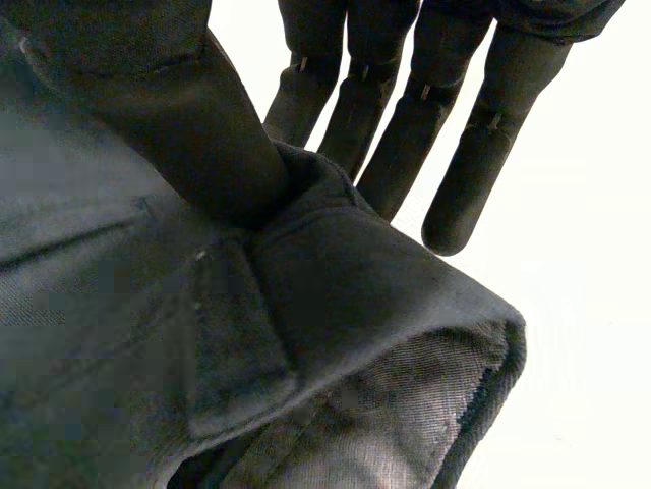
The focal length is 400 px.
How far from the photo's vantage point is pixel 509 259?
0.531m

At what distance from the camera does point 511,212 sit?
0.529 metres

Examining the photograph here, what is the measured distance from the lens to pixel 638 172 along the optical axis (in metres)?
0.471

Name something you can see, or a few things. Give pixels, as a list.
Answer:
- garment (122, 337)

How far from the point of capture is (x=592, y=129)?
1.608ft

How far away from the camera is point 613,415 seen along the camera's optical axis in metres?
0.485

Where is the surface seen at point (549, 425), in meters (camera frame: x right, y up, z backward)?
(0.294, -0.237, -0.512)

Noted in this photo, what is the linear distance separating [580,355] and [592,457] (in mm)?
127

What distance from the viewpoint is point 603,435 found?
489 mm

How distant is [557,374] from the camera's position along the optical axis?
509 mm

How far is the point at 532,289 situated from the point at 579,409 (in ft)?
0.515

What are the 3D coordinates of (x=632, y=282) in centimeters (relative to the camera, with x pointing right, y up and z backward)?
(37.2, -5.0, -47.5)

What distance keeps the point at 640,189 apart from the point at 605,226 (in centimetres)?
5.5

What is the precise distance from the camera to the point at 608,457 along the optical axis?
48.8 centimetres

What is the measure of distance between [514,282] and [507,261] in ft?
0.097
